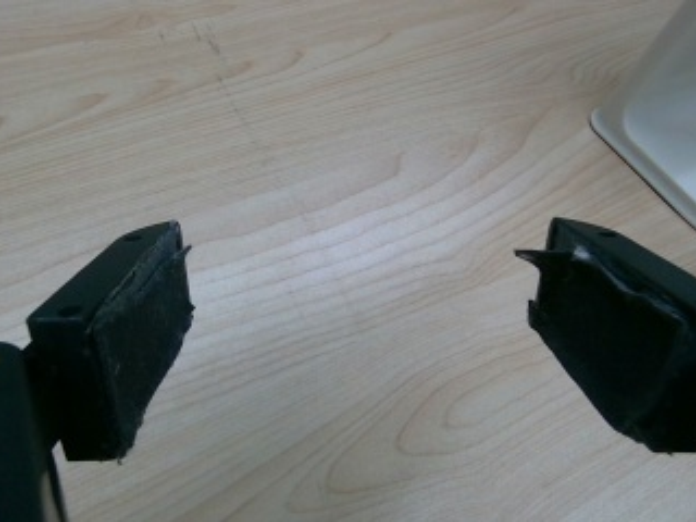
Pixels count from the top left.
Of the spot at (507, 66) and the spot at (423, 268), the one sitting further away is the spot at (507, 66).
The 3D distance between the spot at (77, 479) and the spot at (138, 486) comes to 21 millimetres.
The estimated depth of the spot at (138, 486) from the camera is 158 millimetres.
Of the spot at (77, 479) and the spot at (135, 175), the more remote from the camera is the spot at (135, 175).
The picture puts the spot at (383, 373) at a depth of 191 millimetres.
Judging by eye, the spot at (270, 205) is 227 millimetres from the camera.
